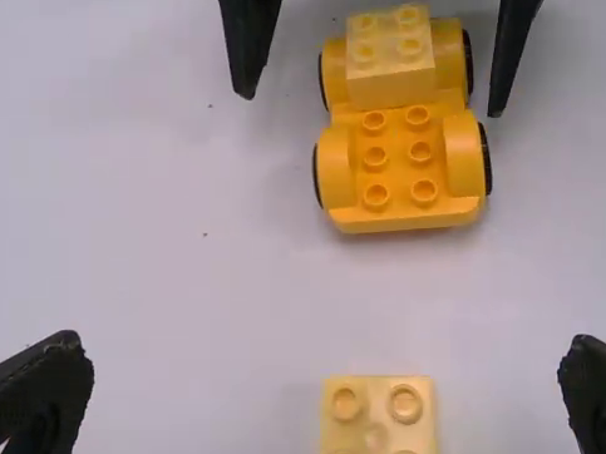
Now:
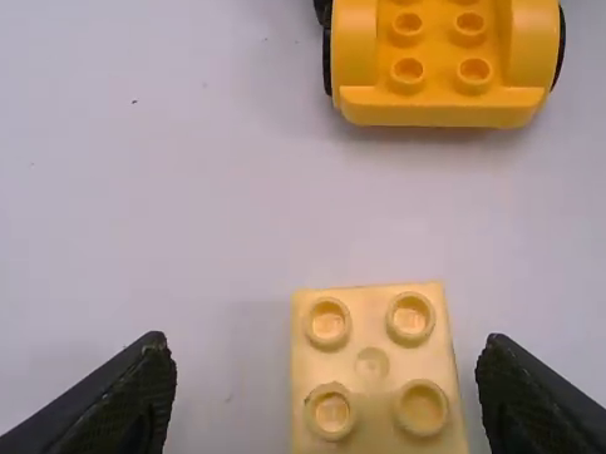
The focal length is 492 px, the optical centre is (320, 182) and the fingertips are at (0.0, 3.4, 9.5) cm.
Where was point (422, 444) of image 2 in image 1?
out of view
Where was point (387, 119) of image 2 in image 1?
[368, 229]
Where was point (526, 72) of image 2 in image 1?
[461, 186]
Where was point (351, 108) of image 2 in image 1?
[340, 224]
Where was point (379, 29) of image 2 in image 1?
[353, 162]
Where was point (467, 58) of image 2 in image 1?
[418, 180]
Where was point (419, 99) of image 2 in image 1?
[388, 214]
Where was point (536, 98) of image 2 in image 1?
[473, 204]
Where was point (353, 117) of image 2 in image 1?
[343, 228]
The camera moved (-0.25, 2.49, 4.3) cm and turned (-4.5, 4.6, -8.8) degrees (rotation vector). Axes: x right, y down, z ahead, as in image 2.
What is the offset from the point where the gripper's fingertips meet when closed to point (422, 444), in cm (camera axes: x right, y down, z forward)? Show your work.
Same point in image 1: out of view, so can't triangulate
Estimated depth ≈ 8.6 cm
Right of the camera = (x − centre x) × depth / focal length = (422 − 320) × 8.6 / 492 = 1.8 cm
Down from the camera = (y − centre y) × depth / focal length = (444 − 182) × 8.6 / 492 = 4.6 cm
From the fingertips = (right, down, depth) − fingertips = (1.8, 4.6, 8.6) − (0.0, 3.4, 9.5) = (1.8, 1.2, -0.9) cm
Would the fingertips close on that exact spot? yes
